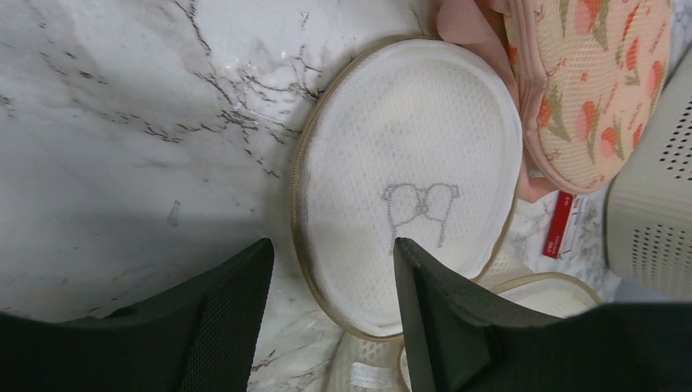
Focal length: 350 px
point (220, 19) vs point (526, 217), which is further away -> Point (526, 217).
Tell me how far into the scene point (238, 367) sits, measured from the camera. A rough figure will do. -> 10 cm.
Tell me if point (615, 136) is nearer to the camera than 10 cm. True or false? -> False.
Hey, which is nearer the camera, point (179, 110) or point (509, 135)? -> Point (179, 110).
